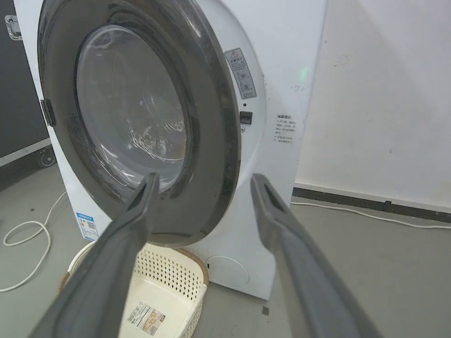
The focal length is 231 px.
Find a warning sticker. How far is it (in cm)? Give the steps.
Position in the image: (240, 72)
Endpoints: (231, 50), (250, 97)
Apparent span = √((250 − 231)² + (97 − 50)²) = 51 px
True span ≈ 8.1 cm
Depth = focal length × true span ÷ apparent span = 231 × 8.1 ÷ 51 = 36.7 cm
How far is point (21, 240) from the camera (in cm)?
81.3
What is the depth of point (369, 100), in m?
0.755
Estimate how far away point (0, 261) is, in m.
0.730
